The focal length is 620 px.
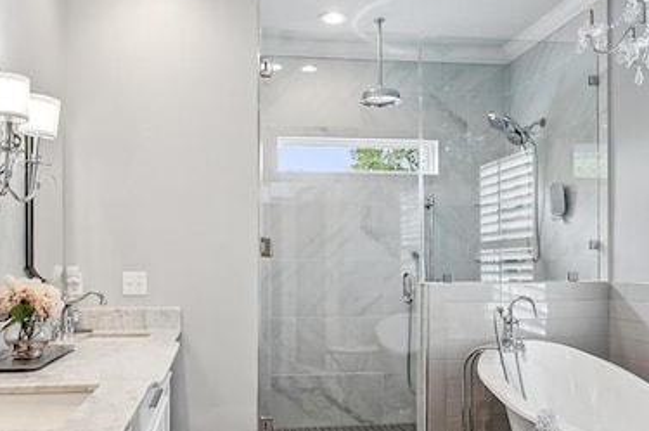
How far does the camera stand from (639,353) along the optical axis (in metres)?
3.38

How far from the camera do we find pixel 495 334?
3.41 meters

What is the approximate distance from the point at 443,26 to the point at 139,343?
2.94 meters

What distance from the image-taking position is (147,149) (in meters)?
3.18

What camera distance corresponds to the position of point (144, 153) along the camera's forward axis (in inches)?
125

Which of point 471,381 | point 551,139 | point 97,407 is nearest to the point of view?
point 97,407

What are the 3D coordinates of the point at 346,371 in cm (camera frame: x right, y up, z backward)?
(14, -100, -392)

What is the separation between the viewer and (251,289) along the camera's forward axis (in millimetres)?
3212

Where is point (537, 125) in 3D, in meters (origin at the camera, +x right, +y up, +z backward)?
(1.36, 0.57, -4.12)

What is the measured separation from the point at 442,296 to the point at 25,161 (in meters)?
2.18

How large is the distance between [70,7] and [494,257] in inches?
110

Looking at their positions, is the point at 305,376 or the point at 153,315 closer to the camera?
the point at 153,315

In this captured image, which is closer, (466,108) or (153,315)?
(153,315)

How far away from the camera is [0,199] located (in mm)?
2280

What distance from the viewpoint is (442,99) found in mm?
4082

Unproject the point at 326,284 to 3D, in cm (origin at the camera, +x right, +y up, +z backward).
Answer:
(1, -44, -390)

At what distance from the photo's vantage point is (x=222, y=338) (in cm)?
316

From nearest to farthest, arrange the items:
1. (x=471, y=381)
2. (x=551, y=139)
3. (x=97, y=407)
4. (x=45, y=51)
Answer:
(x=97, y=407) → (x=45, y=51) → (x=471, y=381) → (x=551, y=139)

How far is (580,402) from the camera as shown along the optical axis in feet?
10.5

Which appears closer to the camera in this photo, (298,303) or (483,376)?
(483,376)

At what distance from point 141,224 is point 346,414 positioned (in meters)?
1.76

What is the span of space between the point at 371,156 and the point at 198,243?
1.32m

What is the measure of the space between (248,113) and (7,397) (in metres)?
2.02
